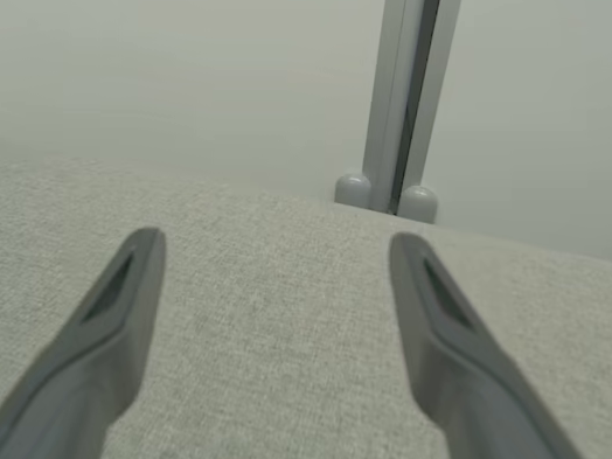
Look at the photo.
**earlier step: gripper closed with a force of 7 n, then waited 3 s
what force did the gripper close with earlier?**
7 n

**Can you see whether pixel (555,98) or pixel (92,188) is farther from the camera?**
Pixel (555,98)

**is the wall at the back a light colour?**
yes, it's pale

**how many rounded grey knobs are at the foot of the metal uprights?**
there are two rounded knobs.

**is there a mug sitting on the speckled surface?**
no, there's no mug on it.

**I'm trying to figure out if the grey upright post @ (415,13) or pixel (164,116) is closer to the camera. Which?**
The grey upright post @ (415,13)

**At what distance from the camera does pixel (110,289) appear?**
9.0 cm

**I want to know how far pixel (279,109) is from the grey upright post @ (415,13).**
16.8 cm

